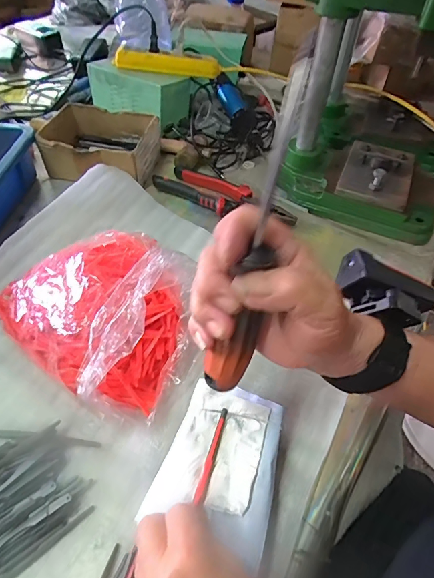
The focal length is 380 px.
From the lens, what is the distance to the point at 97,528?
312 mm

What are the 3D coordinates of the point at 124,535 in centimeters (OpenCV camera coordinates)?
(-7.4, 19.8, 30.7)

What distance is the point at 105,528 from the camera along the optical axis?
312mm

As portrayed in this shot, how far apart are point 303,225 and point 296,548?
0.396 m

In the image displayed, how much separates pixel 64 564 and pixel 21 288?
0.257 metres

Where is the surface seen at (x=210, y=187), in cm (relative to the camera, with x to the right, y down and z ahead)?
(-1.0, -16.1, 60.6)

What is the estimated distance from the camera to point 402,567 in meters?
0.265

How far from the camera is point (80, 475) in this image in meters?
0.333

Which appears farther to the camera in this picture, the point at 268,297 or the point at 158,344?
the point at 158,344

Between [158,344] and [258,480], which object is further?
[158,344]

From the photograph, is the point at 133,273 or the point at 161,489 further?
the point at 133,273

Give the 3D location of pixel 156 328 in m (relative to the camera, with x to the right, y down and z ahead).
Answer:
(-0.064, 0.042, 0.406)

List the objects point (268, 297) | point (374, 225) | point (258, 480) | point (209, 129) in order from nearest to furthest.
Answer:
point (268, 297), point (258, 480), point (374, 225), point (209, 129)

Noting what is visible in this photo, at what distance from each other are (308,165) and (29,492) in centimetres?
55.8

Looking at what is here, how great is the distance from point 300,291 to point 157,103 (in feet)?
1.875

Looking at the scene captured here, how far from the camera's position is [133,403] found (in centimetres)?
35.1

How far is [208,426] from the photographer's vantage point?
1.070 feet

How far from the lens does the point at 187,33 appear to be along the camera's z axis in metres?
0.812

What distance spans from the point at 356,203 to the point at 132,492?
0.477 meters

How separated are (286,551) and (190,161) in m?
0.526

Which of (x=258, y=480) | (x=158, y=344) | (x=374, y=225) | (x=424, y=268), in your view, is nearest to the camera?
(x=258, y=480)

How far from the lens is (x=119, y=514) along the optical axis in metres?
0.317

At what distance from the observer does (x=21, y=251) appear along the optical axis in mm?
469
